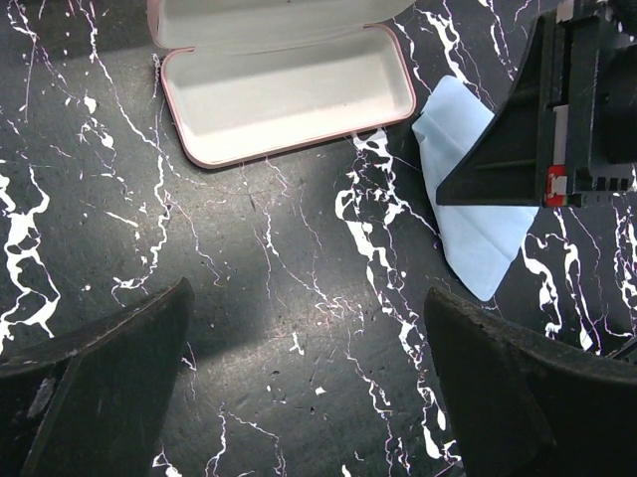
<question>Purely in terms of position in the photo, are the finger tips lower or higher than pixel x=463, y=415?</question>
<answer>The finger tips are higher in the photo.</answer>
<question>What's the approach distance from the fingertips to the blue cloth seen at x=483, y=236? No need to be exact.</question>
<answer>Roughly 12 cm.</answer>
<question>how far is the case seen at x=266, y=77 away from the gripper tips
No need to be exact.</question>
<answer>It's 16 cm.</answer>
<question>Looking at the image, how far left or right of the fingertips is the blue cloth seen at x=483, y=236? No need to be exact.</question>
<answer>It comes to 14 cm to the right.</answer>
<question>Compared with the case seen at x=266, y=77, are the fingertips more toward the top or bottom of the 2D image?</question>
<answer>The fingertips are nearer the bottom of the 2D image than the case seen at x=266, y=77.</answer>
